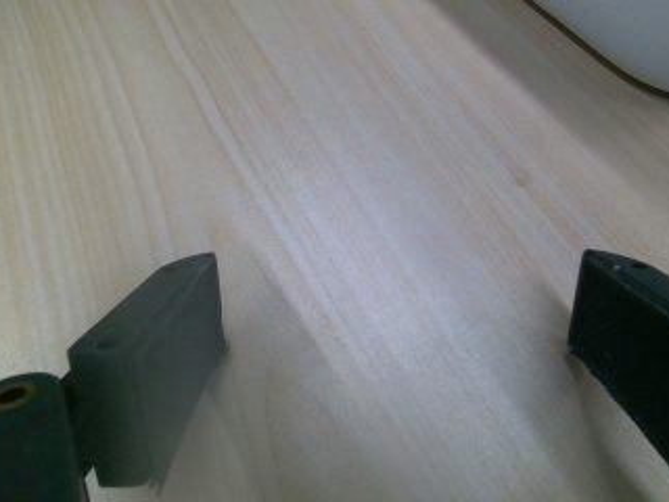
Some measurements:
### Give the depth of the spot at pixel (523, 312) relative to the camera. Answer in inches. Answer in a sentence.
From the viewpoint of this photo, the spot at pixel (523, 312) is 4.0 in away.

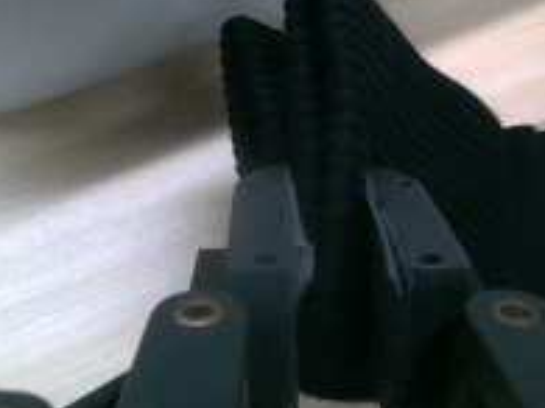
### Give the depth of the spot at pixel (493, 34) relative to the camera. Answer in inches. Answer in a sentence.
From the viewpoint of this photo, the spot at pixel (493, 34) is 8.0 in away.

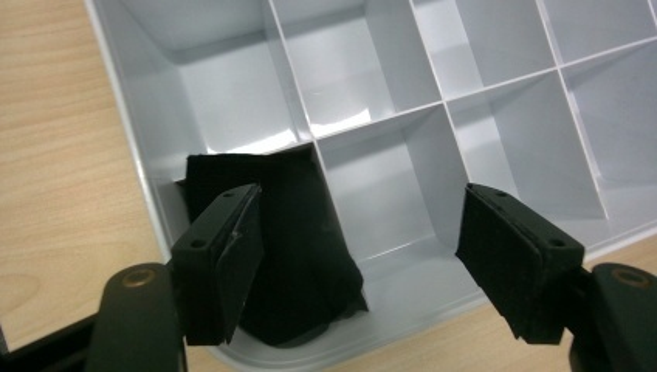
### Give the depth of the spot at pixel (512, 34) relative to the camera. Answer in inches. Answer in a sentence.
From the viewpoint of this photo, the spot at pixel (512, 34) is 7.1 in away.

